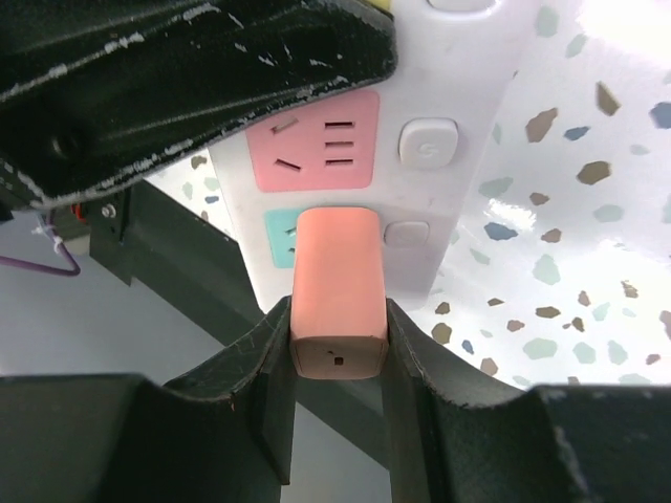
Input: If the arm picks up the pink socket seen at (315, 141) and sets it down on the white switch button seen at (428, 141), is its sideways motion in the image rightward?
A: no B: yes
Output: B: yes
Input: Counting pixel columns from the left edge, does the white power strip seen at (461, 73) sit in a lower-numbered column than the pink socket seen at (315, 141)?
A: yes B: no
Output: B: no
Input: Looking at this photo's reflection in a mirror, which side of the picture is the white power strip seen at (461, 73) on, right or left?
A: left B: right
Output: A: left
